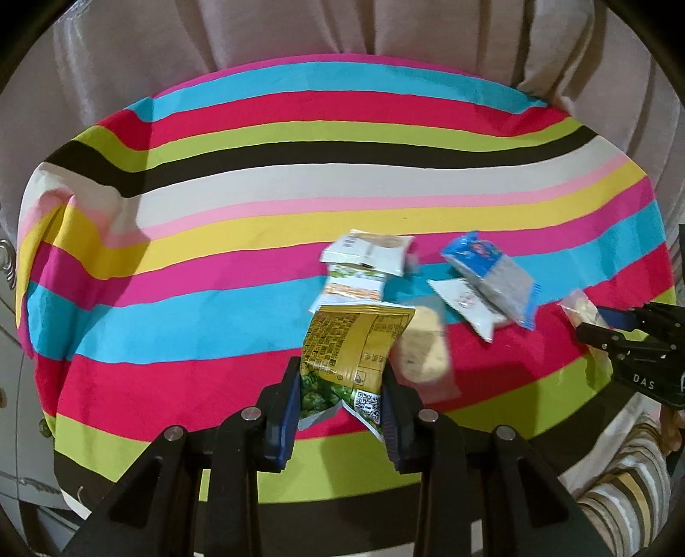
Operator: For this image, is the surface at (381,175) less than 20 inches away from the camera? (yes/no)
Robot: Yes
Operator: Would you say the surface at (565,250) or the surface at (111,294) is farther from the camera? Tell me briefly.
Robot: The surface at (565,250) sits farther back.
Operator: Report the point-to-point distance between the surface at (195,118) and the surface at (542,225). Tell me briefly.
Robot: About 21.4 inches, straight-line.
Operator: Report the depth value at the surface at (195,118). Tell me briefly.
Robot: I'd say 11.9 inches.
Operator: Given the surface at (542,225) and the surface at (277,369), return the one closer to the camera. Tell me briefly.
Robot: The nearer one is the surface at (277,369).
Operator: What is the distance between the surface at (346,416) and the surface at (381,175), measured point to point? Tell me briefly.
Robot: Approximately 11.5 inches.
